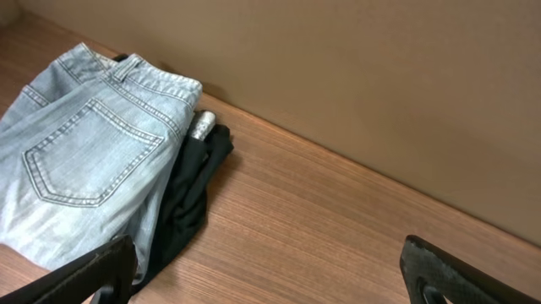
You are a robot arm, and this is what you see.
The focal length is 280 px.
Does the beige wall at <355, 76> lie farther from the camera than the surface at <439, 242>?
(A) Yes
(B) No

B

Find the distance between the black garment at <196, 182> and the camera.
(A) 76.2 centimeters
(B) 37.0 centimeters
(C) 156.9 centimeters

B

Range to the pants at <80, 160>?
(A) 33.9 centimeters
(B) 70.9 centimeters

A

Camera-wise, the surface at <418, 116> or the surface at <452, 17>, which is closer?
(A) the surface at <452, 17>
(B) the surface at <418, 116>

A

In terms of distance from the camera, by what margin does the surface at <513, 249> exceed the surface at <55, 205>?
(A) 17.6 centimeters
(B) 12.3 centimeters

B

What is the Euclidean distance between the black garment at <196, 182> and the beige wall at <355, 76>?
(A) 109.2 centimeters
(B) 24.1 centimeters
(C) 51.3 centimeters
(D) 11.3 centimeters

B

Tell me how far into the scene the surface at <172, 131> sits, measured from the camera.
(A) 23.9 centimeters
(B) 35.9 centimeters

B

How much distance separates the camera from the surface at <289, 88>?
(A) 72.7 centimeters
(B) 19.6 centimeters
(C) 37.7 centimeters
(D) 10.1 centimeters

C

